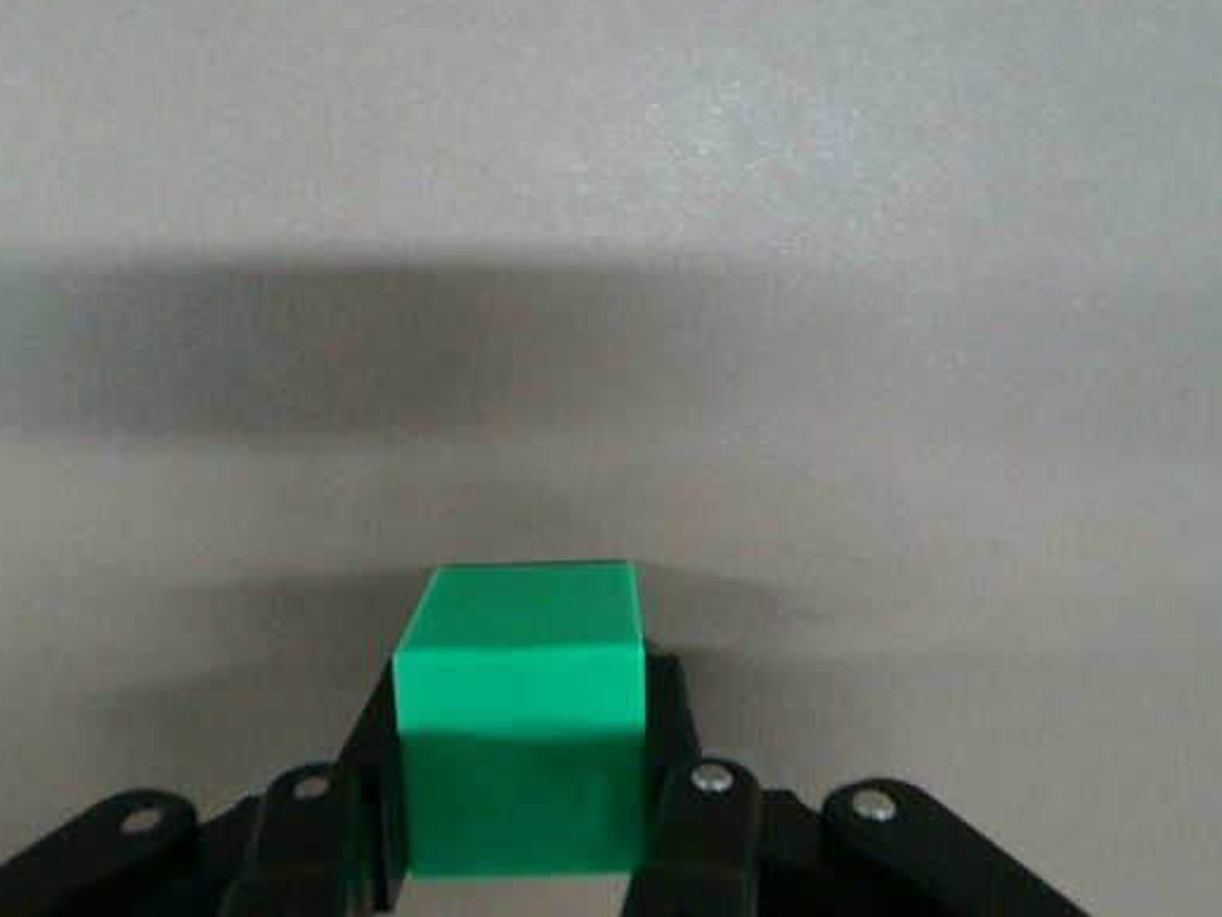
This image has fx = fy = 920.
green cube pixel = (523, 748)
